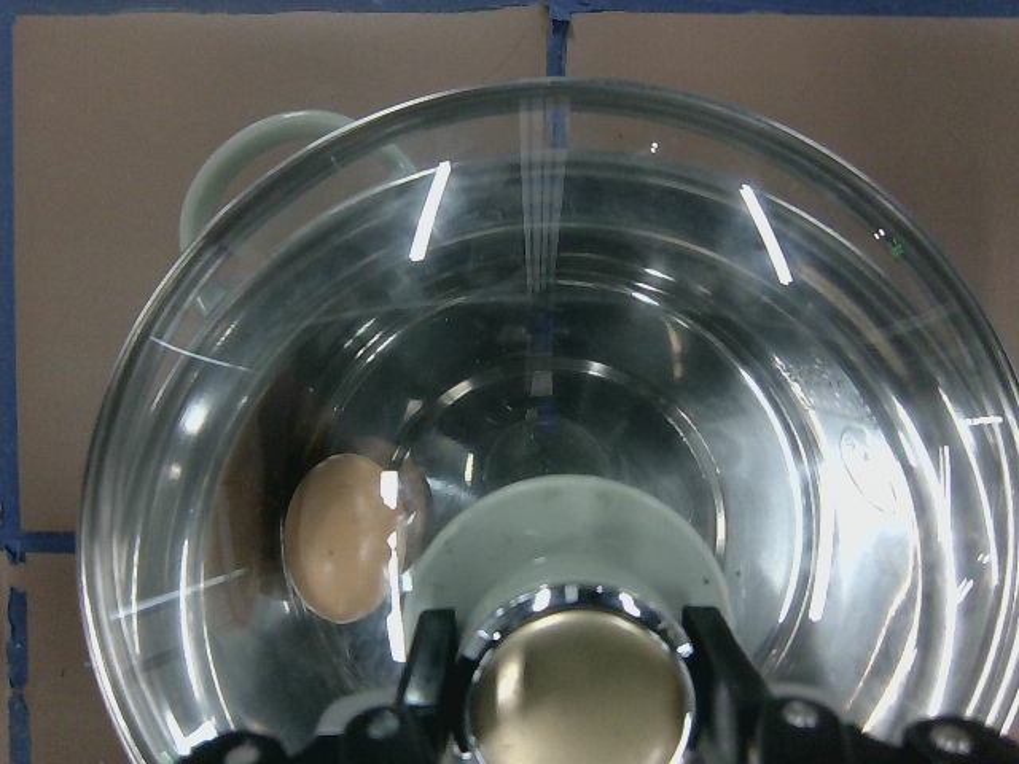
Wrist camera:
the egg at column 344, row 513 - width:
4.1 centimetres
the egg at column 344, row 513 longest visible dimension:
5.8 centimetres
depth reading for the egg at column 344, row 513:
25.3 centimetres
